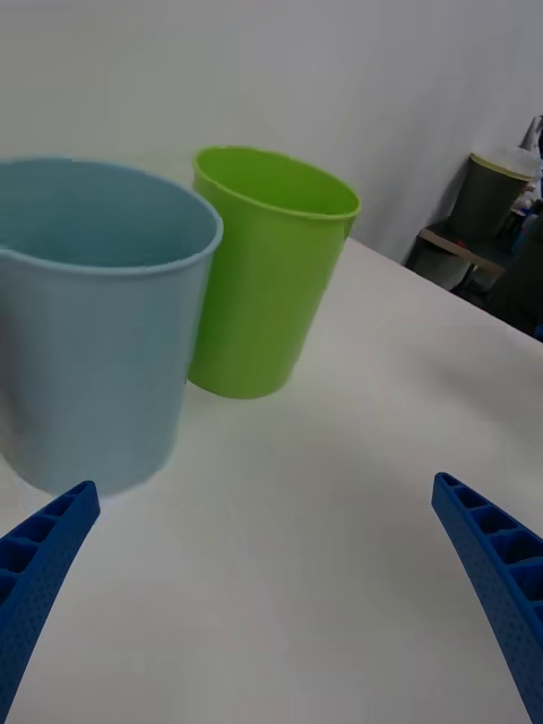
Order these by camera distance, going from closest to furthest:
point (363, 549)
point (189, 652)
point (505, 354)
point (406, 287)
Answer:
1. point (189, 652)
2. point (363, 549)
3. point (505, 354)
4. point (406, 287)

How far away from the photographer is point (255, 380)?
1.593ft

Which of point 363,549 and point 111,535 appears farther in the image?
point 363,549

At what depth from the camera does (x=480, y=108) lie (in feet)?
4.03

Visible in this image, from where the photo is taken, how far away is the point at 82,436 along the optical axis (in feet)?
1.05

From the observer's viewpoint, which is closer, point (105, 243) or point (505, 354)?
point (105, 243)

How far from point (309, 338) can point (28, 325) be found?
41.9 cm

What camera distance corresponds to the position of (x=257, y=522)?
1.287 ft

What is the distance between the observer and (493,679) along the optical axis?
326 mm

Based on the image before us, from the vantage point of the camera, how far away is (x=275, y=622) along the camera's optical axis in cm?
33.0

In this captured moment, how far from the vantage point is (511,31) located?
1.09 metres

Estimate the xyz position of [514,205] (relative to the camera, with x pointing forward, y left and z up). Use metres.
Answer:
(1.492, -0.826, 0.538)

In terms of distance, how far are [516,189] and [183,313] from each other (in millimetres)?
1494

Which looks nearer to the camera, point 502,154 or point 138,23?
point 138,23

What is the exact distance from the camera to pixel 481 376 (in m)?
0.65

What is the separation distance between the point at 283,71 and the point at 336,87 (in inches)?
5.60

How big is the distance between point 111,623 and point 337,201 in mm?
425

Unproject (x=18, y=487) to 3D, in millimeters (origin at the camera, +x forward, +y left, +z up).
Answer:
(365, 208, -102)

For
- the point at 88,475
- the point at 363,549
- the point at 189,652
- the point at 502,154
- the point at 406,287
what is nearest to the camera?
the point at 189,652

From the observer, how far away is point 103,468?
0.35 metres

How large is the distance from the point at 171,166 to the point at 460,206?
129.0 cm

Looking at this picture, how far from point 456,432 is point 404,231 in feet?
3.06

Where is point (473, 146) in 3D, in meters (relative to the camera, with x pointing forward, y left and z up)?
(1.384, -0.639, 0.684)
